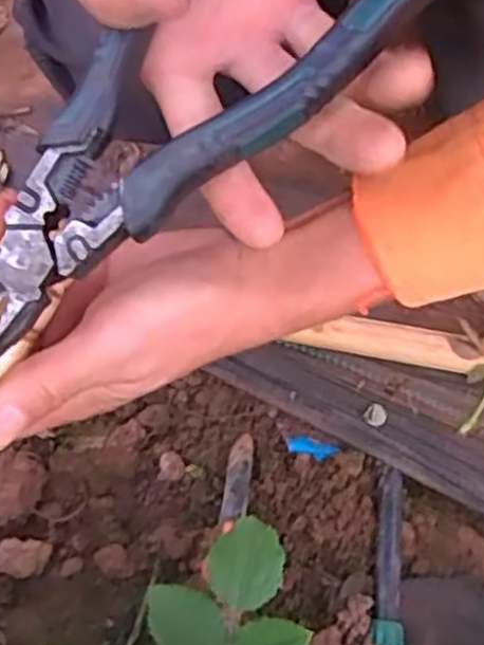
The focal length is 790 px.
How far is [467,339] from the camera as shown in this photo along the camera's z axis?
0.61 meters

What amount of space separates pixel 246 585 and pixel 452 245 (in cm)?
19.1

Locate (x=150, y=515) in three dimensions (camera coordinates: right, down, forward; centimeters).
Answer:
(-6.6, 13.9, 57.0)

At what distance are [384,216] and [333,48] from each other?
2.82 inches

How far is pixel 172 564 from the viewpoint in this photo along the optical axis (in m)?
0.54

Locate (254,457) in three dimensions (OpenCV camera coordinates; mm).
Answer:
(8, 99, 587)

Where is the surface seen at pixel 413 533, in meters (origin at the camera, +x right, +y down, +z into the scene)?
(0.125, 0.155, 0.591)

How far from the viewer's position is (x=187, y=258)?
0.30 meters

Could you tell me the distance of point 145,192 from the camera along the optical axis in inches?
9.75

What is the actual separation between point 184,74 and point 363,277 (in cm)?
9.6

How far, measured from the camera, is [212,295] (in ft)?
0.94

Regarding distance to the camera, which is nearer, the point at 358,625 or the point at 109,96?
the point at 109,96

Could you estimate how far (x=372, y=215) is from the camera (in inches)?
11.56

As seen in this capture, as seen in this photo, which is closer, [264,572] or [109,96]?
[109,96]

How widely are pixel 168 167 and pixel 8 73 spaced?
18.54 inches

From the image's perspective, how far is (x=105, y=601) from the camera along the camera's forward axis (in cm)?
54.8

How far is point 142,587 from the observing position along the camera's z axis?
1.772 ft

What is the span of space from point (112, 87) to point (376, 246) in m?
0.11

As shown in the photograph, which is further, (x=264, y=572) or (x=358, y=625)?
(x=358, y=625)

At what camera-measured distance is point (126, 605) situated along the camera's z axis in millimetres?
533

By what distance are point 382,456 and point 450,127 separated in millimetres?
360

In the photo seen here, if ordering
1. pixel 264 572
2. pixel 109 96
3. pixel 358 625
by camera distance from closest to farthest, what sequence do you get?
pixel 109 96
pixel 264 572
pixel 358 625

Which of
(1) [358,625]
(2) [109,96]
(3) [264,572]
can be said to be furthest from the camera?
(1) [358,625]
